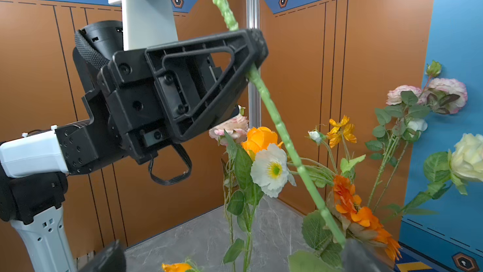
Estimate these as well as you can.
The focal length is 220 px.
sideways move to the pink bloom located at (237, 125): Right 1.2 centimetres
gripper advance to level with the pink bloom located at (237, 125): 29.3 centimetres
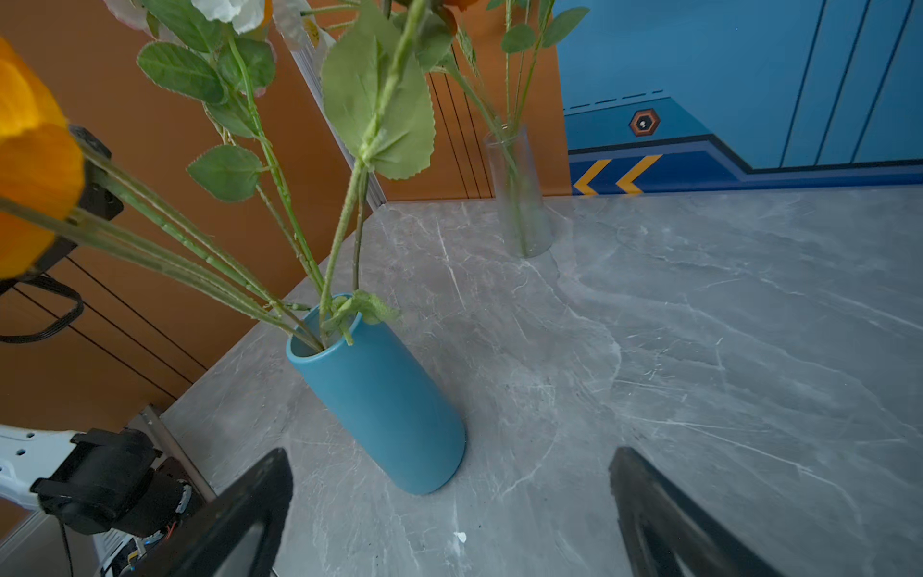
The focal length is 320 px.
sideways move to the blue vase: Left 6.2 centimetres
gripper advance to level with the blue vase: 13.7 centimetres
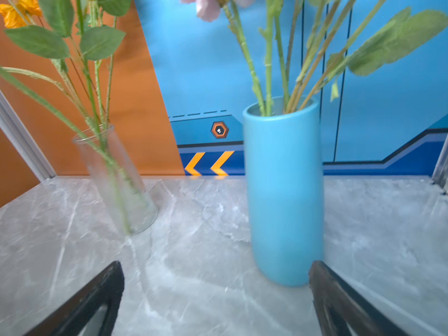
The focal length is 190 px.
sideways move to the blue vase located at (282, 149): Right 6.4 centimetres
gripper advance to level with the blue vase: 9.9 centimetres
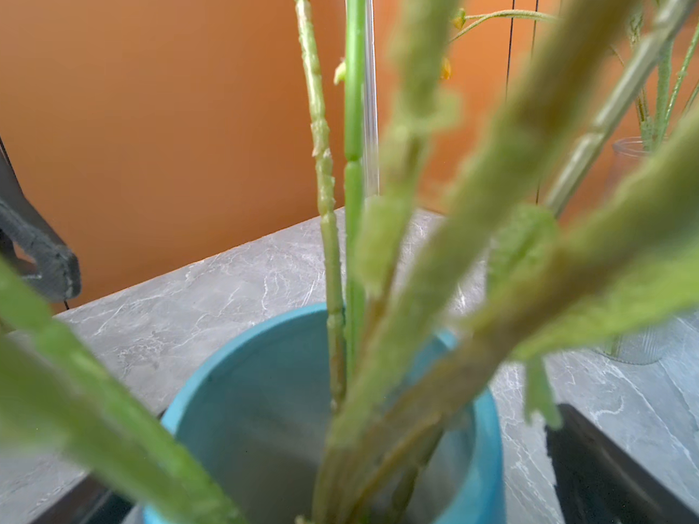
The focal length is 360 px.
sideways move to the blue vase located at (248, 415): Left 3.3 centimetres
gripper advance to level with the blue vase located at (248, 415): 0.7 centimetres
